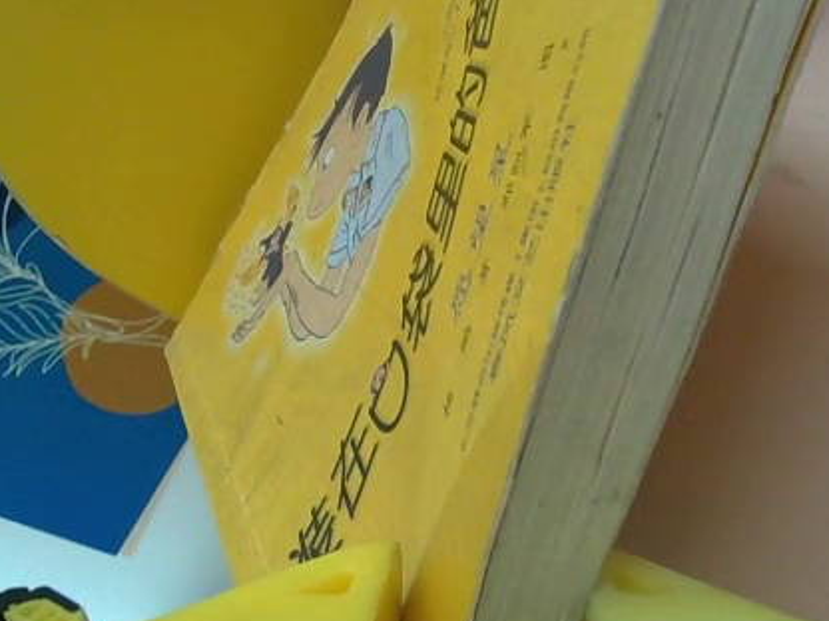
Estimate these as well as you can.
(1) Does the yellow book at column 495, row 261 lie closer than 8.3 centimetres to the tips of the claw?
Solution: yes
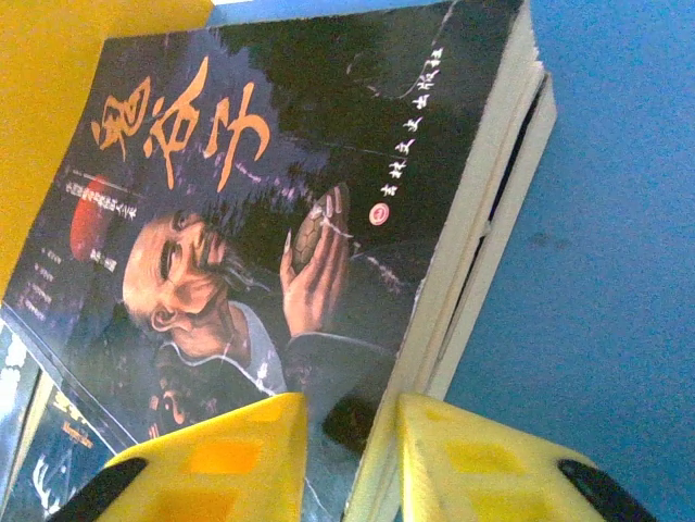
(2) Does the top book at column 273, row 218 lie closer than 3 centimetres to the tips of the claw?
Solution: no
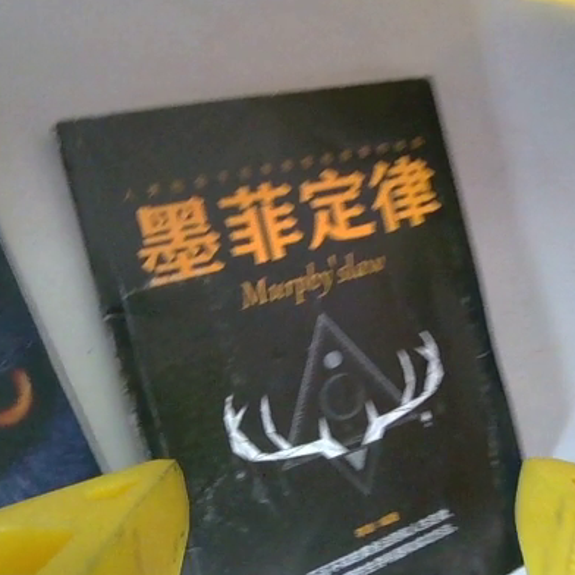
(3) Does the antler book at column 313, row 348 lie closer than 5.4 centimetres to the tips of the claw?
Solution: no
